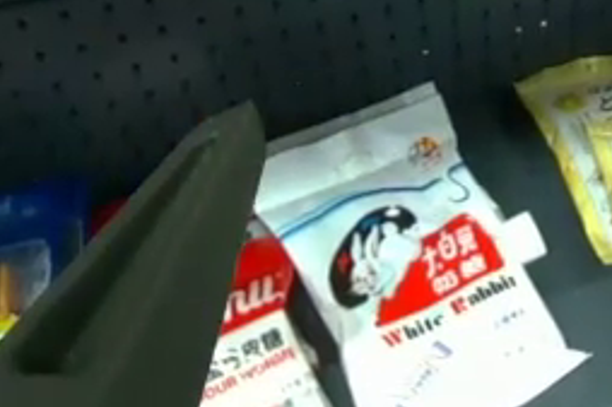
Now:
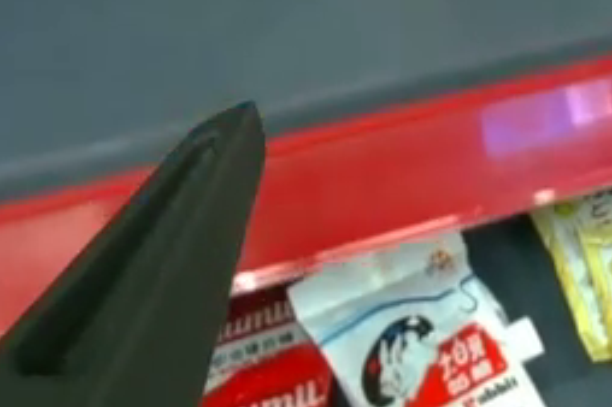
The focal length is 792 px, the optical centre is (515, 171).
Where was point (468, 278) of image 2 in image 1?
[458, 166]
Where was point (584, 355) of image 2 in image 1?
[593, 257]
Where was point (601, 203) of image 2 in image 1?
[611, 96]
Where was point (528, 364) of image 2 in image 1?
[528, 265]
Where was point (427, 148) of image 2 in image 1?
out of view
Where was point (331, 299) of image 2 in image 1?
[296, 190]
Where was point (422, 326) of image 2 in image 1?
[403, 217]
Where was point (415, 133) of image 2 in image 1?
out of view
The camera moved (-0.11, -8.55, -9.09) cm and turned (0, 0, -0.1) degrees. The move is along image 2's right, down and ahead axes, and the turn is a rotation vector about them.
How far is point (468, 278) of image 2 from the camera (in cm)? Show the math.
Match in image 1: (458, 166)
Lens distortion: small
With the camera's turn undone = (458, 166) rotated by (0, 0, 0.1) degrees = (458, 166)
Parallax in y = 166 − 278 = -112 px
Pixels from centre = 166 − 171 = -5 px
Depth = (focal length × move down − pixels from centre × move ahead) / parallax = (792 × (-8.55) − (-5) × (-9.09)) / (-112) = (-6771.6 − 45.45) / (-112) = -6817.05 / (-112) = 60.9 cm
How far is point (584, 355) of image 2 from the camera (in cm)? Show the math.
Match in image 1: (593, 257)
Lens distortion: small
With the camera's turn undone = (593, 257) rotated by (0, 0, 0.1) degrees = (593, 257)
Parallax in y = 257 − 355 = -98 px
Pixels from centre = 257 − 171 = 86 px
Depth = (focal length × move down − pixels from centre × move ahead) / parallax = (792 × (-8.55) − 86 × (-9.09)) / (-98) = (-6771.6 − (-781.74)) / (-98) = -5989.86 / (-98) = 61.1 cm
